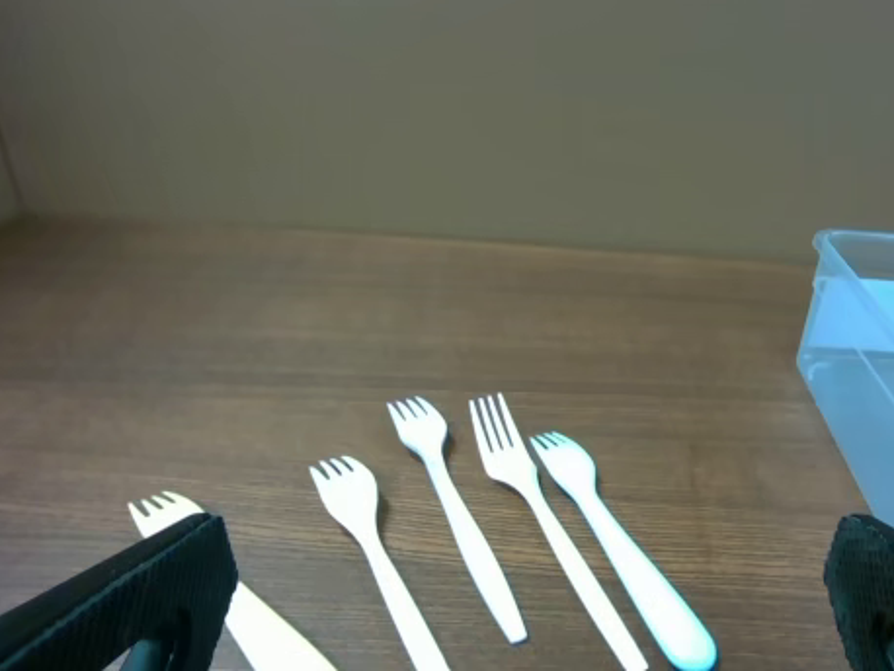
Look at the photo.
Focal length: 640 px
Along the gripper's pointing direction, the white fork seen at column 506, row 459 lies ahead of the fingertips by 21.3 cm.
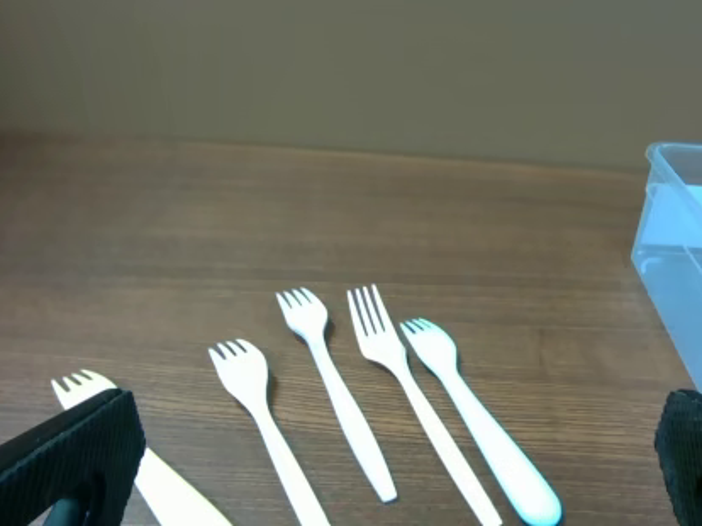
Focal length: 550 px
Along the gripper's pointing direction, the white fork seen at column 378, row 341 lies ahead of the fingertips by 21.3 cm.
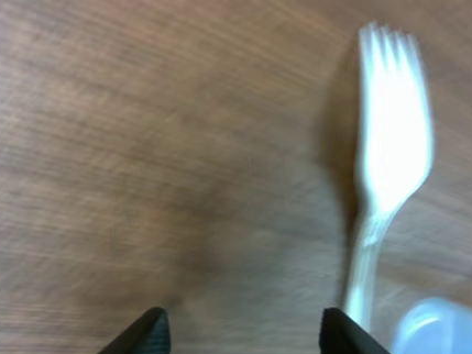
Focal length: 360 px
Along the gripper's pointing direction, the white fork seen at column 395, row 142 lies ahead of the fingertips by 5.8 cm.
